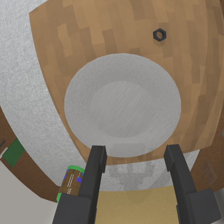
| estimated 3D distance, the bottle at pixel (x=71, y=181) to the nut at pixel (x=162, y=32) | 410 millimetres. |
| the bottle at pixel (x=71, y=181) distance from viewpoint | 293 millimetres. |
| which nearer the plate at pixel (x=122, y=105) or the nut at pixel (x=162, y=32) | The nut. |
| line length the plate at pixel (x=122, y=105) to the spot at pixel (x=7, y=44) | 315 millimetres. |
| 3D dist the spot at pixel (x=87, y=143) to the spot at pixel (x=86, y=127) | 37 millimetres. |
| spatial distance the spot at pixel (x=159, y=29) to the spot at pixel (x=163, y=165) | 348 millimetres. |
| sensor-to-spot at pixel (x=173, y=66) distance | 174 millimetres. |
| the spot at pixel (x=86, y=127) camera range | 243 millimetres. |
